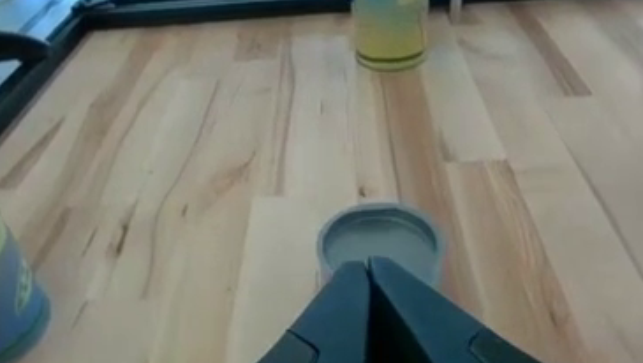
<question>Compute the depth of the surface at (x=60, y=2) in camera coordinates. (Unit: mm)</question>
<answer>3069 mm.</answer>
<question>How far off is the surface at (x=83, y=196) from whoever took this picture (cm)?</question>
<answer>39.8 cm.</answer>
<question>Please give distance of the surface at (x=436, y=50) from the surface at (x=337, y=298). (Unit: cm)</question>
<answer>49.1 cm.</answer>
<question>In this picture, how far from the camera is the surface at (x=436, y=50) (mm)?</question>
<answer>544 mm.</answer>
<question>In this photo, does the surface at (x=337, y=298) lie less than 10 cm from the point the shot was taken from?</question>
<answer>Yep.</answer>
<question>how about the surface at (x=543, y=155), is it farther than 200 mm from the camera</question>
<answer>Yep.</answer>
